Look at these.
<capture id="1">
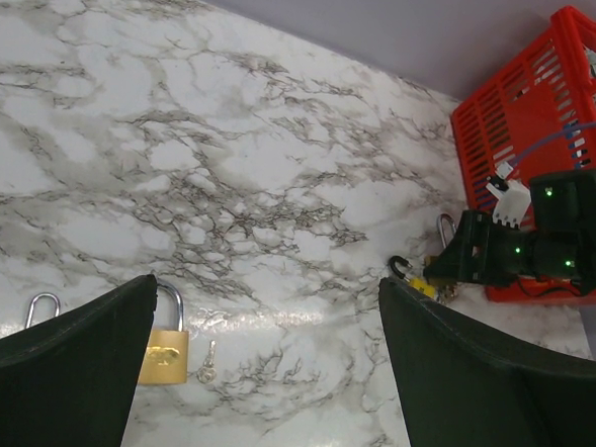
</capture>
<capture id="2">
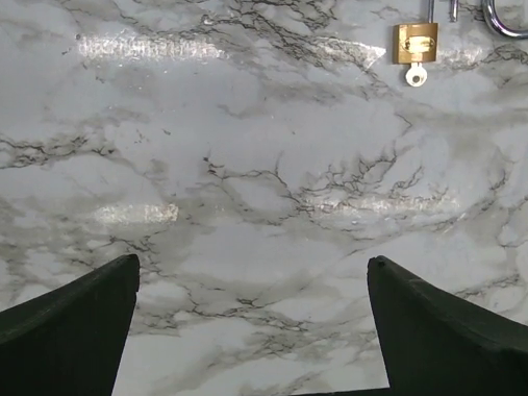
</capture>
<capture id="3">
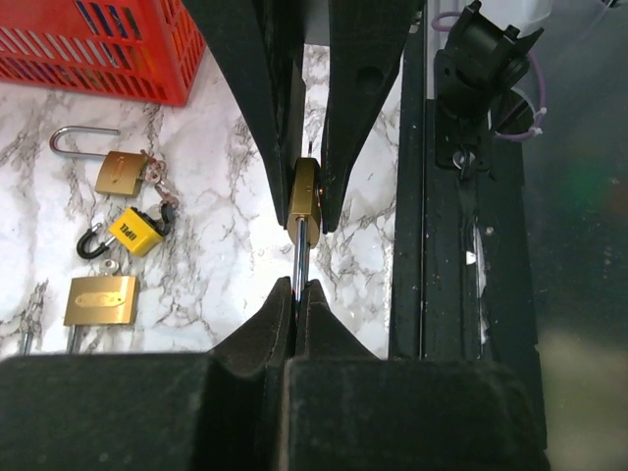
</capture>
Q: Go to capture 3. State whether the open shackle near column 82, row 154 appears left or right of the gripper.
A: Left, as far as I can tell.
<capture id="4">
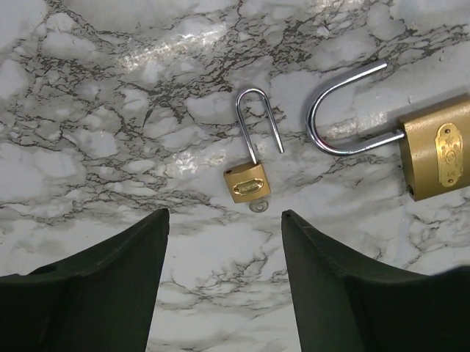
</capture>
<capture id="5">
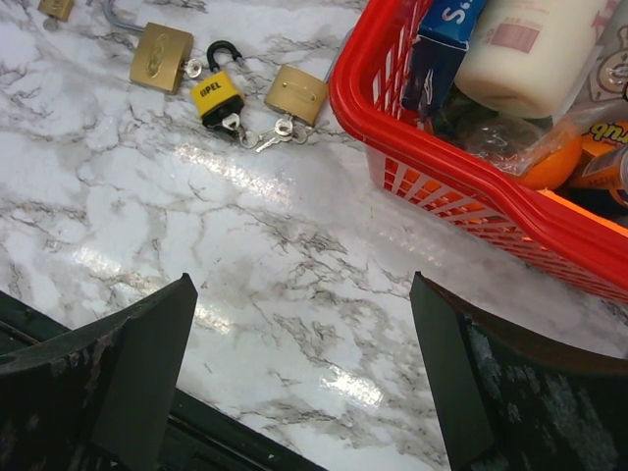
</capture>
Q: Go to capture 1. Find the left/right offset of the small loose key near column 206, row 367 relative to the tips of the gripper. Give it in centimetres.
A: Looks like 7.3 centimeters left.
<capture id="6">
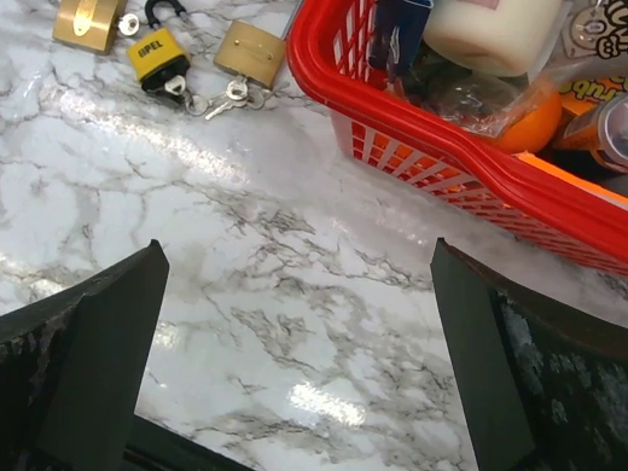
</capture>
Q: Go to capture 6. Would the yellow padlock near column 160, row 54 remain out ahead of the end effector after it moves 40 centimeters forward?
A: No.
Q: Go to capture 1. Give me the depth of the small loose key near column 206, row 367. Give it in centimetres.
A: Approximately 41.2 centimeters.
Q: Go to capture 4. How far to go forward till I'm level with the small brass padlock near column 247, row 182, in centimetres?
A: 5.4 centimeters in the pointing direction.
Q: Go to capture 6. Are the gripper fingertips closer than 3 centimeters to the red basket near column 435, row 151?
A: No.
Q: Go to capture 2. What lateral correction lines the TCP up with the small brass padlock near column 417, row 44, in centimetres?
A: 11.1 centimeters right.
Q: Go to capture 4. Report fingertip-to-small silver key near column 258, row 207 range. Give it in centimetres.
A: Around 9.2 centimeters, I'd say.
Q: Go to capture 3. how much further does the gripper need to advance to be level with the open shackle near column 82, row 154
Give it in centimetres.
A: Approx. 29.8 centimeters.
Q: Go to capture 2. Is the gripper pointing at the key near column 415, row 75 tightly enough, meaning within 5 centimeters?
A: No.
